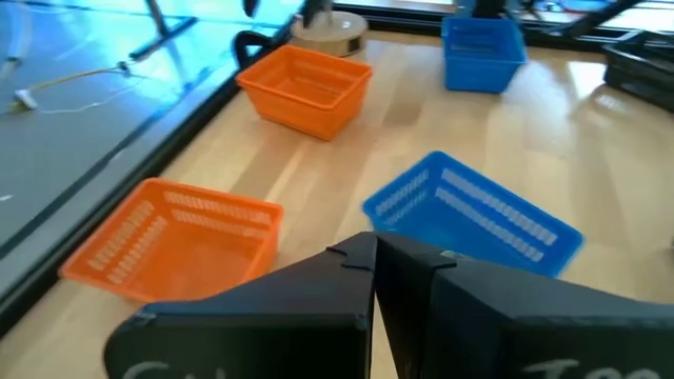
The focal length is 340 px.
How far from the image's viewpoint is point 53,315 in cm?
31.1

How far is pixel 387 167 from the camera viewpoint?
42.8cm

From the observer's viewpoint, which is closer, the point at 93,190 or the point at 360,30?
the point at 360,30

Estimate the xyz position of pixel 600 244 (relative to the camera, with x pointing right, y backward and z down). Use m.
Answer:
(0.261, -0.338, 0.052)

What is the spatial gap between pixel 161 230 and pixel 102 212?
0.221ft

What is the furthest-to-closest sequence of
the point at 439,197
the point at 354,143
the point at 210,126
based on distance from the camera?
the point at 210,126 → the point at 354,143 → the point at 439,197

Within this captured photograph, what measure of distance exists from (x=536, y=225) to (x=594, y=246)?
9.2 cm

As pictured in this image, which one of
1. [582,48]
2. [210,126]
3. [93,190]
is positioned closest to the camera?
[210,126]

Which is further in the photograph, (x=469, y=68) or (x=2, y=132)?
(x=2, y=132)

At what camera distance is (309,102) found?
42.6cm

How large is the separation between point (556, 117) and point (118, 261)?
56.8 cm

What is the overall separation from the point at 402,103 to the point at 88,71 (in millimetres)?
2817

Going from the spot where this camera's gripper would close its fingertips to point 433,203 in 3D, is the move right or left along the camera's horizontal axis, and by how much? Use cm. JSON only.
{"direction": "right", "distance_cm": 9.2}

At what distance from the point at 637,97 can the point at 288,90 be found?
531 mm

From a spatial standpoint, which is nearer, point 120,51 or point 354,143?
point 354,143

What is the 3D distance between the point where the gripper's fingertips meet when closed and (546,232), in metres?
0.252

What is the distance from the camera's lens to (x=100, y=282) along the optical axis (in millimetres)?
277

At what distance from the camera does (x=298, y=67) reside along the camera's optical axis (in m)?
0.538

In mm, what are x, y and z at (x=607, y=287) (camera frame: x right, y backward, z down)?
(243, -307, 87)

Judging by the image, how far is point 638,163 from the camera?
1.350 ft

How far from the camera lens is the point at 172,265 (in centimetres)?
33.8

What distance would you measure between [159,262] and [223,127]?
0.749 feet

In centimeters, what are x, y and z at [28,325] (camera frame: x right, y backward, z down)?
(-28.1, -30.5, 12.0)

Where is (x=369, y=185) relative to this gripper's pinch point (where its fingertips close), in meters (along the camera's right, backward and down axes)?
(0.024, -0.298, -0.027)

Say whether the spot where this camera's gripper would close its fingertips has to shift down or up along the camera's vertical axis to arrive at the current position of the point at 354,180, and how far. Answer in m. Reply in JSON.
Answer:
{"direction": "up", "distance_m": 0.034}

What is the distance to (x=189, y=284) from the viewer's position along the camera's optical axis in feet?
1.062

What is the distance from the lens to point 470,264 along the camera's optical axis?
0.067m
